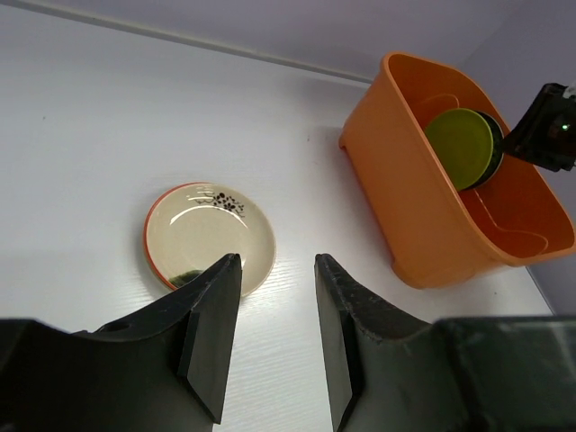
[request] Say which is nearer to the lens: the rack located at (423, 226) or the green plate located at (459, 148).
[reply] the rack
